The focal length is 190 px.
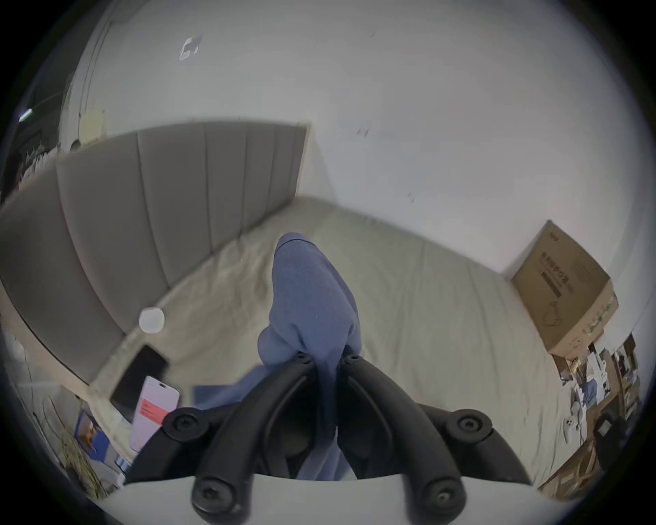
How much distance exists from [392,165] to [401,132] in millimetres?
175

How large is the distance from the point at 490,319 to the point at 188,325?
923mm

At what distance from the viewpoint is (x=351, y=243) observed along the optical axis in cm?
71.4

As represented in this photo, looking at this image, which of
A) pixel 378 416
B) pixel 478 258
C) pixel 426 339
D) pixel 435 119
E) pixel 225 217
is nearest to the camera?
pixel 378 416

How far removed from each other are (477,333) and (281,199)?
0.912 metres

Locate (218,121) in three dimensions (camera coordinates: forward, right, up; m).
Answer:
(0.316, -0.250, 0.321)

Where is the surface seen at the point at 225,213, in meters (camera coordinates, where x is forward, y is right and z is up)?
(0.485, -0.288, 0.141)

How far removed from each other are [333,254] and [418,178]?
0.610m

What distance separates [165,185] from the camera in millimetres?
264

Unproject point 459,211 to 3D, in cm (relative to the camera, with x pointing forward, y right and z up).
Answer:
(85.0, 69.2, 27.4)

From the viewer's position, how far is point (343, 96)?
2.278 ft

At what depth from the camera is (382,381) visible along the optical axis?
70 millimetres

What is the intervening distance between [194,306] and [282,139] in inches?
24.58

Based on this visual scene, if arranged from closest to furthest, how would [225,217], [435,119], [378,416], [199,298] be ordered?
[378,416] → [199,298] → [225,217] → [435,119]

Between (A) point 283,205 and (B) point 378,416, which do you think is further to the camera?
(A) point 283,205

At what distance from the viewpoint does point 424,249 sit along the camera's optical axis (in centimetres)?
84.4

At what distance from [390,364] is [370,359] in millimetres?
47

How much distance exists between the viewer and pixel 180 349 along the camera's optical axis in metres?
0.272

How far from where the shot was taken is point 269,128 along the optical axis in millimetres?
513

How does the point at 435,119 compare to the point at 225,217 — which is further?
the point at 435,119

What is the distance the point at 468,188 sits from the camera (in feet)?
2.538

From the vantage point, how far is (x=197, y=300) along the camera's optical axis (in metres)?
0.368

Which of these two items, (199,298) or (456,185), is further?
(456,185)
